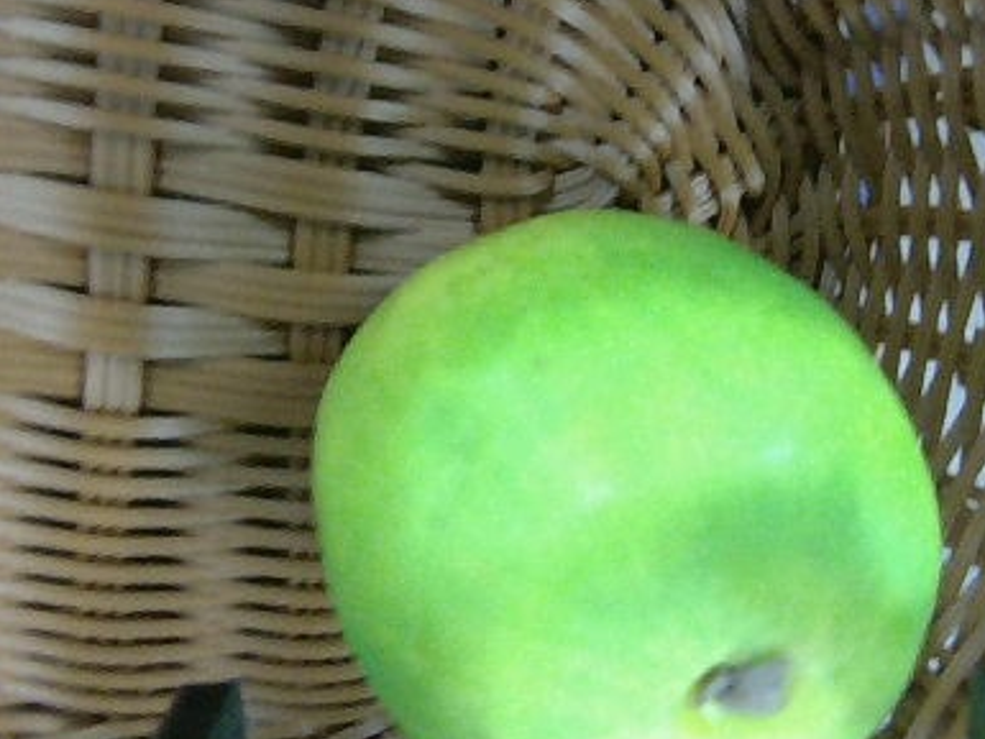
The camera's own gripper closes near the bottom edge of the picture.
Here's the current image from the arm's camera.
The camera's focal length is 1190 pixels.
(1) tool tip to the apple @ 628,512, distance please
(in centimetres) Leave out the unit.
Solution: 4.0
